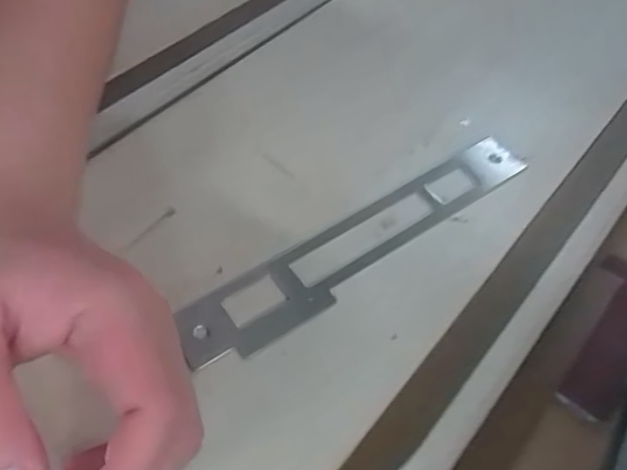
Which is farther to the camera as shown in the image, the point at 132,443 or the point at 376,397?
the point at 376,397

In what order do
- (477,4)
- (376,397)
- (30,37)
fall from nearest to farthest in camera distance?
(376,397)
(30,37)
(477,4)

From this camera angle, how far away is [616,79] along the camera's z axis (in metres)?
0.401

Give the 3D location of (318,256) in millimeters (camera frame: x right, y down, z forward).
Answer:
(3, 11, 293)

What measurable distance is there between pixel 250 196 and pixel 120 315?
144mm

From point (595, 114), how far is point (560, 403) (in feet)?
0.617

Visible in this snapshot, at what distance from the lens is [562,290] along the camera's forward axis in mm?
278

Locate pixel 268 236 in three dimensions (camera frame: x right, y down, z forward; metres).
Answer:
(-0.024, 0.001, 0.300)

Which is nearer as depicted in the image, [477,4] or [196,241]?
[196,241]

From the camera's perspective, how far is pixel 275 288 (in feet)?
0.915

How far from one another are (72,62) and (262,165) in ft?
0.368

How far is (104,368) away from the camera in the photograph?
180 millimetres

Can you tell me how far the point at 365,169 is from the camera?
0.332m

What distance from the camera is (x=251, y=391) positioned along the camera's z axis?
0.816 feet

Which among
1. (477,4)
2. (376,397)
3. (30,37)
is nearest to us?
(376,397)

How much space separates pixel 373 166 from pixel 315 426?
15.6 cm

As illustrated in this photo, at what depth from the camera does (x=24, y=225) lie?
8.10 inches

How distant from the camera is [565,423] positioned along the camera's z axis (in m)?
0.280

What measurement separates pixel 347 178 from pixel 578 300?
0.144 metres

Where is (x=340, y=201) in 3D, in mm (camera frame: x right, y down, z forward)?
(15, -19, 318)

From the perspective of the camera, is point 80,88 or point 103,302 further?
point 80,88

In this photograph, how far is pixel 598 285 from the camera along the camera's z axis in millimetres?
319
